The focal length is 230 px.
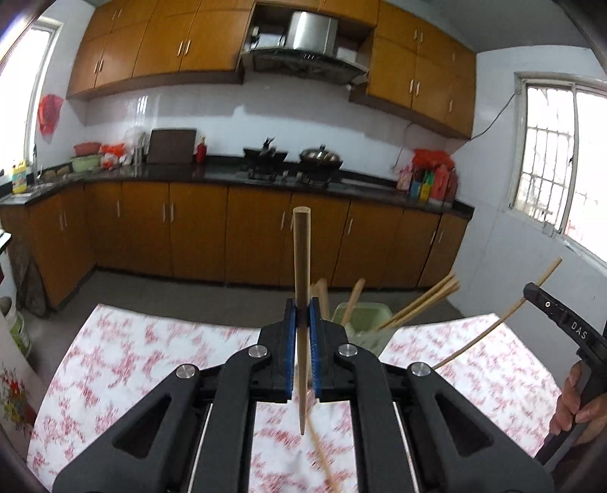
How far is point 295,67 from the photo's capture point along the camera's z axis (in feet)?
4.34

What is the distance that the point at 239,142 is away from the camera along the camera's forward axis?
1.71m

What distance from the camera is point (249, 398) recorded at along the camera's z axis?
0.05m

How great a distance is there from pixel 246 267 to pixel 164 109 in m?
1.51

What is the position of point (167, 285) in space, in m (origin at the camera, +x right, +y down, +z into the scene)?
(-0.968, 0.281, 1.465)

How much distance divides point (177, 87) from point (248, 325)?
1.94m

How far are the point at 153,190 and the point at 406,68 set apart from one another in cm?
200.7

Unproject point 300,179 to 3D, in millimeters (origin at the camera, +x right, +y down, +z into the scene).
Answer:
(-14, -439, 1501)

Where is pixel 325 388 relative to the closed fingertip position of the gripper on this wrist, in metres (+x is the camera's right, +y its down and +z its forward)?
(0.007, 0.008, -0.070)

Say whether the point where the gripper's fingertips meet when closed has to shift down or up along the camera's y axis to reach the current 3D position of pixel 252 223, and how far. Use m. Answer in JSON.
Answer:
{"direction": "up", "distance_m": 0.175}

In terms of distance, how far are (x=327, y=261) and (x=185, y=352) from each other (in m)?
1.32

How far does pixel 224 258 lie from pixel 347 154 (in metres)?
1.31

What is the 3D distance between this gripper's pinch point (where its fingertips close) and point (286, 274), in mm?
1502

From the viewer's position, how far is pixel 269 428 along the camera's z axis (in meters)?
0.27

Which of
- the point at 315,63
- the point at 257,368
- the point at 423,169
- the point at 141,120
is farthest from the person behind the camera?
the point at 423,169

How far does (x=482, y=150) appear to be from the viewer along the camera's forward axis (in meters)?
1.48

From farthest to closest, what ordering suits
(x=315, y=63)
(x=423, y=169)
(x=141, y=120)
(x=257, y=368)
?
(x=423, y=169) > (x=141, y=120) > (x=315, y=63) > (x=257, y=368)

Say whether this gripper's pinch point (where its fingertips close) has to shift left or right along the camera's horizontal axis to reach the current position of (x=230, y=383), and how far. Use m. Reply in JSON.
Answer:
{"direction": "left", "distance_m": 0.020}

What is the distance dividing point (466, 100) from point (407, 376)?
2.40 m

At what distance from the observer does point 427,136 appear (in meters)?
1.90

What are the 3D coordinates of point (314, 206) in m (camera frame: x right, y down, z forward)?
(0.074, -0.252, 1.443)

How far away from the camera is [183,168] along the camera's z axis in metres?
1.48

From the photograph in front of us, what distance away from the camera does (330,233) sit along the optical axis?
1538 millimetres

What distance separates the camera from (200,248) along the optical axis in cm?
143.0

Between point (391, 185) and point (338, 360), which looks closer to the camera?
point (338, 360)

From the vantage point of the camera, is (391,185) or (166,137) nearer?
(166,137)
